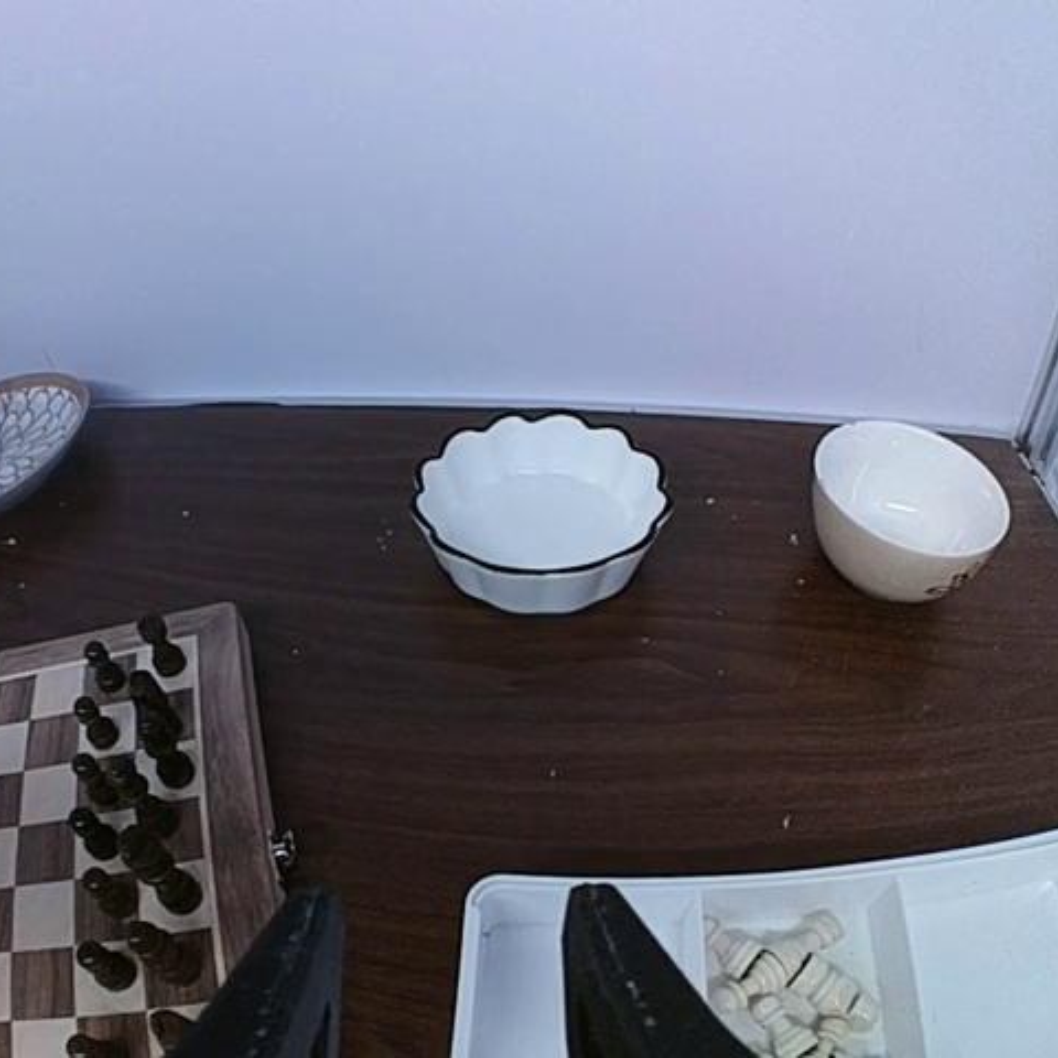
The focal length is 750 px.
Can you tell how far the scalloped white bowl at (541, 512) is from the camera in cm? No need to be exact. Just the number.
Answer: 44
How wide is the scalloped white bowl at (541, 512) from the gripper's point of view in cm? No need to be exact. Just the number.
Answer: 13
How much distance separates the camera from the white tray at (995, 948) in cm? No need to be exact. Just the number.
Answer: 21
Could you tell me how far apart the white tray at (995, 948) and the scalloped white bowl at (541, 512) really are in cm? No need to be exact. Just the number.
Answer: 34
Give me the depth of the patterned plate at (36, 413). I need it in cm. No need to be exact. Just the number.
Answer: 59
